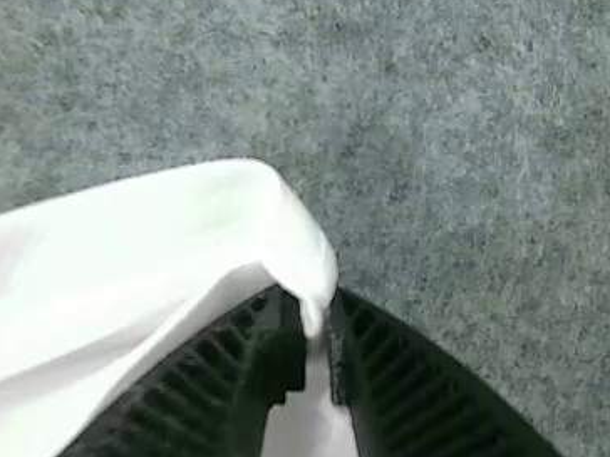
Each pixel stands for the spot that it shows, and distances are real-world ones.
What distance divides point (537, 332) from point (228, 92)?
0.280ft

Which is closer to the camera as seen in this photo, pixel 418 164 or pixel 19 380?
pixel 19 380

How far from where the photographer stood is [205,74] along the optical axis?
0.162 metres

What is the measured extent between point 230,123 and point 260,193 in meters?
0.026

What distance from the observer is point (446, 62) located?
170mm

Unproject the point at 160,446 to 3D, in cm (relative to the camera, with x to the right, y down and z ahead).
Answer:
(-1.8, 2.7, 9.7)

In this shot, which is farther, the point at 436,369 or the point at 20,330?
the point at 20,330

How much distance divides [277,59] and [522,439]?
100 millimetres

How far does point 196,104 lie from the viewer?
0.161 m

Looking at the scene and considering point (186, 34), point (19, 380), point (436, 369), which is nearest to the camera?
point (436, 369)

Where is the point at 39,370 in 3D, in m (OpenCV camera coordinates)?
(-0.048, 0.026, 0.143)

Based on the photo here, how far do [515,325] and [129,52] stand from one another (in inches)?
3.99

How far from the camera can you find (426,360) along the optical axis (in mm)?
113

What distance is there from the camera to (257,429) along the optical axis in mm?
108

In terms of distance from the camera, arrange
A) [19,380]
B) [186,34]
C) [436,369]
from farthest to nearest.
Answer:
[186,34], [19,380], [436,369]

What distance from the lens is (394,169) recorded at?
0.166 metres

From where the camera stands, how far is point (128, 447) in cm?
9.6

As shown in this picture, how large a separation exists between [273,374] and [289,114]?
6.5cm

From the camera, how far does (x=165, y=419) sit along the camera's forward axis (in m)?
0.100

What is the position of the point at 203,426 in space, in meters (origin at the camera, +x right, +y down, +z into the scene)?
(-0.013, 0.025, 0.100)

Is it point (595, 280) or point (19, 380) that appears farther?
point (595, 280)

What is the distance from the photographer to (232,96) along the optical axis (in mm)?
162
